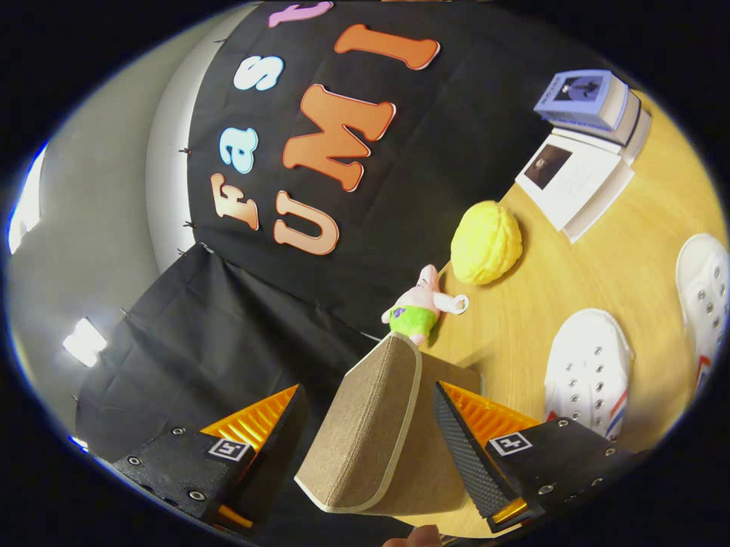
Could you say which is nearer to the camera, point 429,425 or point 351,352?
point 429,425

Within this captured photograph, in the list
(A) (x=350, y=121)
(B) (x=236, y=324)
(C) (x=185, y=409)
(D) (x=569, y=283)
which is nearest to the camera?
(D) (x=569, y=283)

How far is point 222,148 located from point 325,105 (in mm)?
520

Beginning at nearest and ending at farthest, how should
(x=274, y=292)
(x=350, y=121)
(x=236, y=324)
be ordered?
(x=350, y=121) < (x=236, y=324) < (x=274, y=292)

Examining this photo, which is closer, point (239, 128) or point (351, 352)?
point (239, 128)

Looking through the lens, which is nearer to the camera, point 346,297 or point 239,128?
point 239,128

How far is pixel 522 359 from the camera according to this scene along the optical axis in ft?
0.852

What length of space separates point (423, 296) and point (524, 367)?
13.20 inches

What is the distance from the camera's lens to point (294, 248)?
1040mm

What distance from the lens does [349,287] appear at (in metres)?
1.096

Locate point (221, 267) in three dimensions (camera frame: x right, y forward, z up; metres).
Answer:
(-0.772, 1.189, 0.047)

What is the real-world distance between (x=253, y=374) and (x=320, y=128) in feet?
3.643

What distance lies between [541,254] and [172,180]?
1.758 meters

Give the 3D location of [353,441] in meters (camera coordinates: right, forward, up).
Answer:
(-0.011, 0.169, -0.167)

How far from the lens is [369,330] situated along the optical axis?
1255 mm

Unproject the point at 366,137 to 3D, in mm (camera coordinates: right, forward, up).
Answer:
(1, 638, 462)

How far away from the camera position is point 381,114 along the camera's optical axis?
0.572 metres

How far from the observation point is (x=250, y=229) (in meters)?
1.047

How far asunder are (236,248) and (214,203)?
29.4 centimetres

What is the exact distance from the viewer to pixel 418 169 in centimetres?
66.3

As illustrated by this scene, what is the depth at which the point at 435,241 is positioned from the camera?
81.1cm

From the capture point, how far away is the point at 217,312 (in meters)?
1.035

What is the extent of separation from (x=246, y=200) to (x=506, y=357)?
3.536 ft
